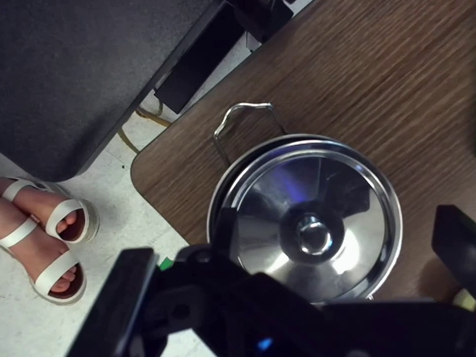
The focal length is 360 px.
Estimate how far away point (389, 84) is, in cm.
21.1
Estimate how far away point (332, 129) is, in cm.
21.3
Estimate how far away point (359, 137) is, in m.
0.215
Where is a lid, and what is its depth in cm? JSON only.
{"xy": [313, 199], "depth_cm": 18.0}
